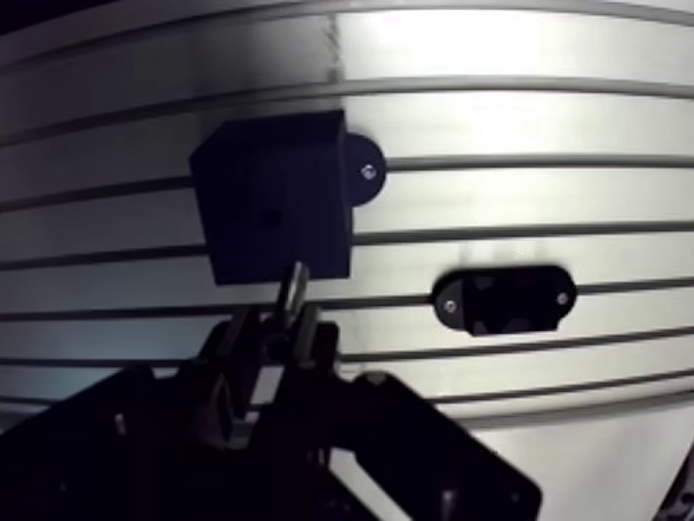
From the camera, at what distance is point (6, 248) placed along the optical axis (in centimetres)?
36.0

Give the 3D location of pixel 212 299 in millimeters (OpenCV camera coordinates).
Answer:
(-97, 28, 375)

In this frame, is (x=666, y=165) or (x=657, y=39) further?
(x=666, y=165)

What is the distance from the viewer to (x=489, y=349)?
394mm

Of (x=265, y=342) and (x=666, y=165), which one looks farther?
(x=666, y=165)

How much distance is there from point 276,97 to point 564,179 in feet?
0.619

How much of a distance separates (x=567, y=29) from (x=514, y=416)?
31.1 centimetres

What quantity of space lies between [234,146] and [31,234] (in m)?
0.212

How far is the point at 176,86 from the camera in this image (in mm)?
300

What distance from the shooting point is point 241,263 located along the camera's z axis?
0.278 metres

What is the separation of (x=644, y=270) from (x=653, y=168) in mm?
82

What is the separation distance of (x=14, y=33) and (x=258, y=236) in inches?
8.89

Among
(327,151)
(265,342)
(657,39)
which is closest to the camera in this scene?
(265,342)

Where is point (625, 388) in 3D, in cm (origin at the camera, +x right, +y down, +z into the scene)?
(24.4, 11.2, 41.1)

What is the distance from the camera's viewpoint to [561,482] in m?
0.459

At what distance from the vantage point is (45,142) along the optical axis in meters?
0.317

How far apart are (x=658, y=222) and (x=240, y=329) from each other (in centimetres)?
31.8

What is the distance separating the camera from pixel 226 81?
0.978 feet

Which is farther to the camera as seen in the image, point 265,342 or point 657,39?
point 657,39

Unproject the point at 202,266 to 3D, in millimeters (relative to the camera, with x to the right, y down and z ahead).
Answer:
(-101, 4, 363)

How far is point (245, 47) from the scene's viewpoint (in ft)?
0.946

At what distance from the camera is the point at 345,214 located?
10.51 inches

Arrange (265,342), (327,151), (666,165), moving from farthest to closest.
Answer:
1. (666,165)
2. (327,151)
3. (265,342)
